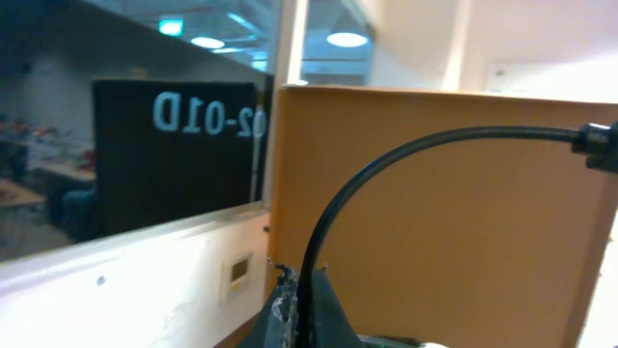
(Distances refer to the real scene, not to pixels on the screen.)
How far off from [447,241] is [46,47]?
91.6 centimetres

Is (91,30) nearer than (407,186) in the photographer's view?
Yes

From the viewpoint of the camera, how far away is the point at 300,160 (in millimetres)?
1001

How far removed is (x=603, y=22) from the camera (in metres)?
1.85

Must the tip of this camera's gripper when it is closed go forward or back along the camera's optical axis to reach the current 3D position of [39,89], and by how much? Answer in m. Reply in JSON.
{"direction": "forward", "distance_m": 0.393}

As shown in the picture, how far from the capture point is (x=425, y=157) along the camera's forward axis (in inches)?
32.04

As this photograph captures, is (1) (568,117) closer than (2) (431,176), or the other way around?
(1) (568,117)

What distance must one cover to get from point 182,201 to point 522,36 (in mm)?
2314

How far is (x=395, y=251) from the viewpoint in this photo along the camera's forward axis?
0.88 meters

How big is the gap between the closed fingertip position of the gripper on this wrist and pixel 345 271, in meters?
0.92

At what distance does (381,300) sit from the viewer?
0.92 meters

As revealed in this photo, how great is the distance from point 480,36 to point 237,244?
2133 mm

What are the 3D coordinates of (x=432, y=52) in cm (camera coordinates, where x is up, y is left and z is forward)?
(71.2, -71.7, 182.6)

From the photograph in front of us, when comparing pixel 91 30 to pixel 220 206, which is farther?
pixel 220 206

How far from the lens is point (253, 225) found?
39.21 inches

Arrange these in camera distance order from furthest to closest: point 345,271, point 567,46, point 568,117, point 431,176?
point 567,46 → point 345,271 → point 431,176 → point 568,117

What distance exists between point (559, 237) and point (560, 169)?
154 mm

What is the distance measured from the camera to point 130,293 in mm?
637

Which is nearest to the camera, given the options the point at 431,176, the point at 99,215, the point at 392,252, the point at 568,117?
the point at 99,215

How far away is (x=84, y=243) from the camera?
581 millimetres

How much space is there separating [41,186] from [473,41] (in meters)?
2.43

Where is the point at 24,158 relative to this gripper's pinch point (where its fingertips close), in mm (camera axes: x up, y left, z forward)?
(59, 447, 392)

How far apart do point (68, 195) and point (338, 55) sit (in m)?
1.57

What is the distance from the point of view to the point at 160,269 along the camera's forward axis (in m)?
0.70

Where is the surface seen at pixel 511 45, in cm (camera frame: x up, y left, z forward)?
(84.6, -132.9, 204.5)

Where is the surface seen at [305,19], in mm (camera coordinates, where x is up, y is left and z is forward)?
(536, 14, 1084)

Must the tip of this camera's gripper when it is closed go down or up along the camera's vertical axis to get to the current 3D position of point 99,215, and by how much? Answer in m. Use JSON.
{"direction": "down", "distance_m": 0.045}
